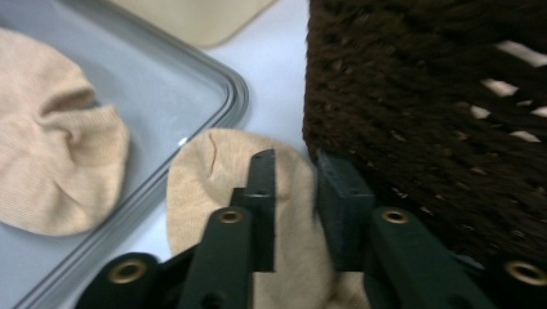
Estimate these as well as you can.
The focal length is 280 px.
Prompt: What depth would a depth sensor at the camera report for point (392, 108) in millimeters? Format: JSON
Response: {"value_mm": 93}

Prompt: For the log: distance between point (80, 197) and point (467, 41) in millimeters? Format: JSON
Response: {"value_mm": 154}

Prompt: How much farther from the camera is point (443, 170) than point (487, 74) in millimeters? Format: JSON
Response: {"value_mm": 34}

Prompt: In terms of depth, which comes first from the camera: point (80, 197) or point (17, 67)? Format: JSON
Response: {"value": "point (80, 197)"}

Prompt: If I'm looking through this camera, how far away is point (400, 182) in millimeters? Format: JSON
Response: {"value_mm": 118}

